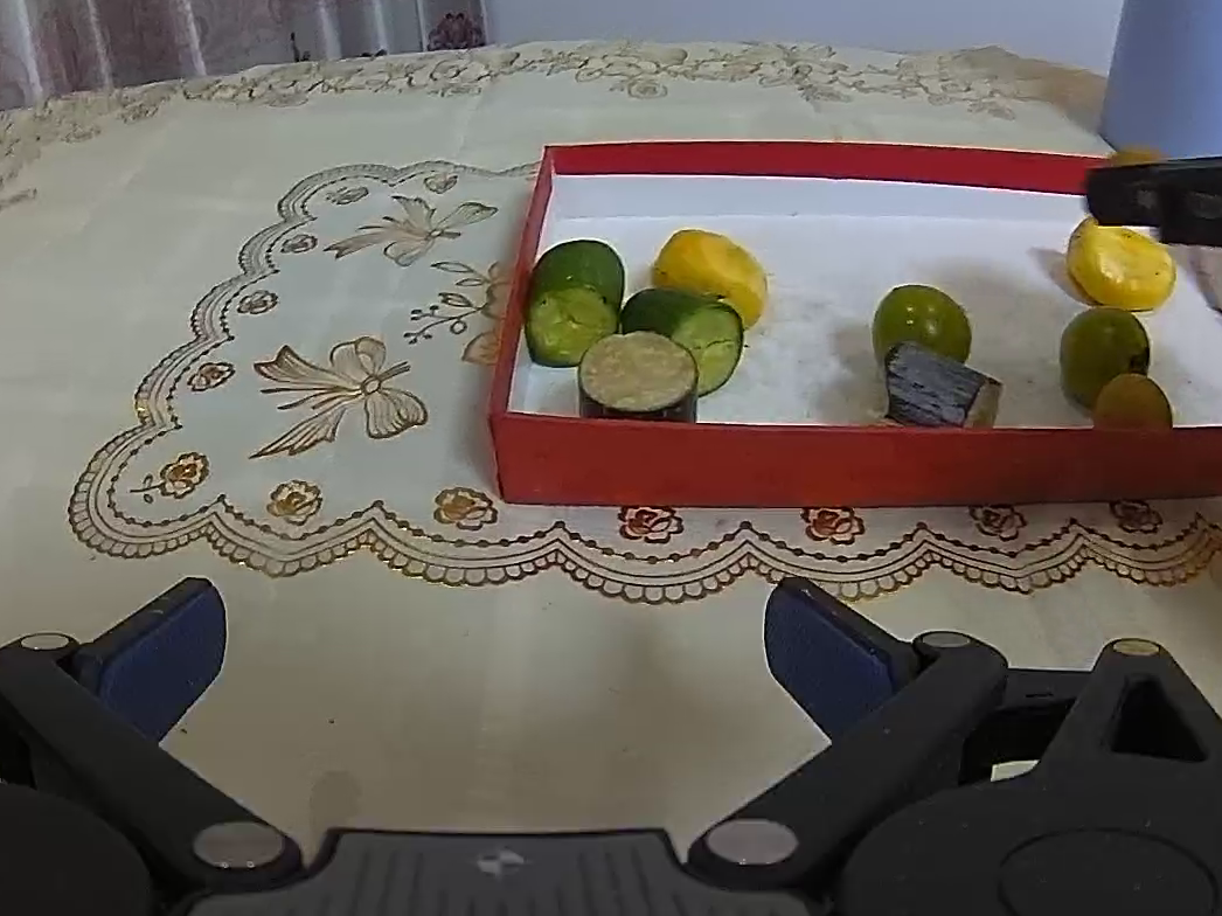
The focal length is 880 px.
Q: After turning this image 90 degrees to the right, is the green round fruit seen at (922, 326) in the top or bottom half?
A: bottom
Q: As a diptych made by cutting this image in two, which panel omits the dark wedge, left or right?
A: left
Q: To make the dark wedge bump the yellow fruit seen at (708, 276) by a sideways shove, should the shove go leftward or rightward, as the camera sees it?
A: leftward
